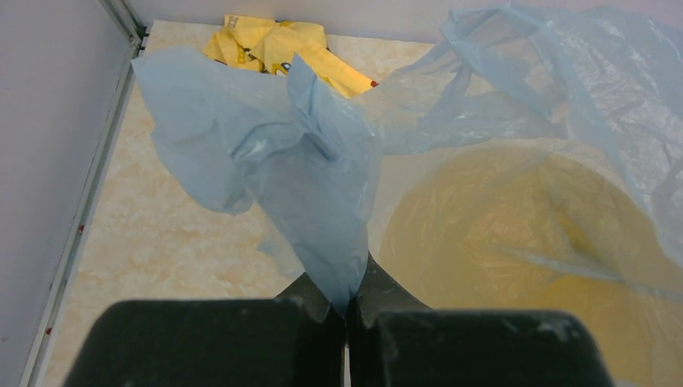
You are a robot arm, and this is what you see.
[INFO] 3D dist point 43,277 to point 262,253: 0.30 m
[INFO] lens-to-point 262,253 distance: 0.48 m
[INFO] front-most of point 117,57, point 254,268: point 254,268
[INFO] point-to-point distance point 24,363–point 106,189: 0.24 m
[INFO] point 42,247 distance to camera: 0.47 m
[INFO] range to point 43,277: 0.47 m
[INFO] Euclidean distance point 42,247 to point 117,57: 0.33 m
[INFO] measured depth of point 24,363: 0.45 m
